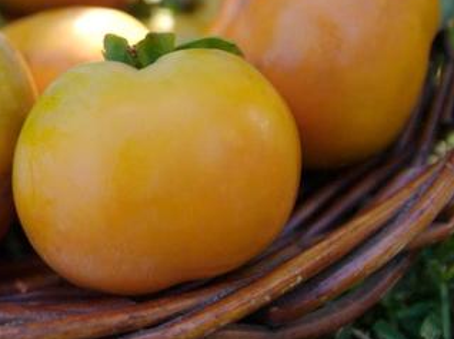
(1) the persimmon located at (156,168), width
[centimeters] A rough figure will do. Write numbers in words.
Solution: seven centimetres
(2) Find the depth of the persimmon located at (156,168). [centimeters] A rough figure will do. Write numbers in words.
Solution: thirty-eight centimetres
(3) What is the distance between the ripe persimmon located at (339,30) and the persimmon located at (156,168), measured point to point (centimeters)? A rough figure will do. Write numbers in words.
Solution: nine centimetres
